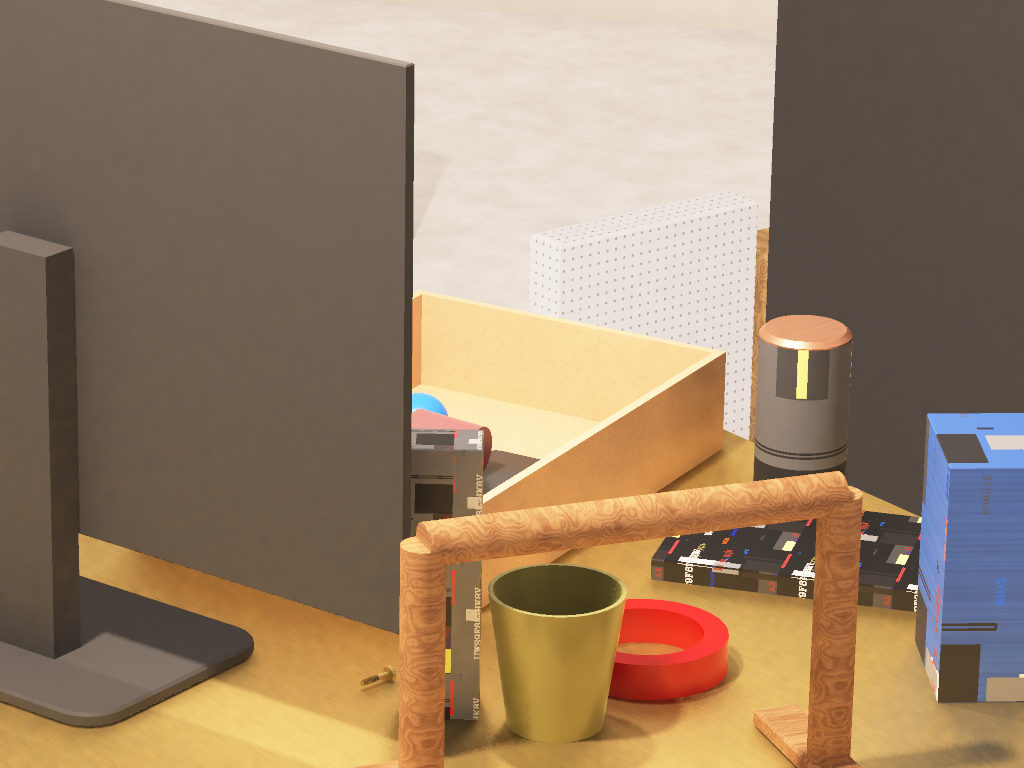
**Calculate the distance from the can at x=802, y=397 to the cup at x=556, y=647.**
Straight line: 0.45m.

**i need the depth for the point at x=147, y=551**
Roughly 2.69m.

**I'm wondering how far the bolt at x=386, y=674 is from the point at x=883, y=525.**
That's roughly 0.42m.

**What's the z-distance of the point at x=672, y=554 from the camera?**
That's 2.90m.

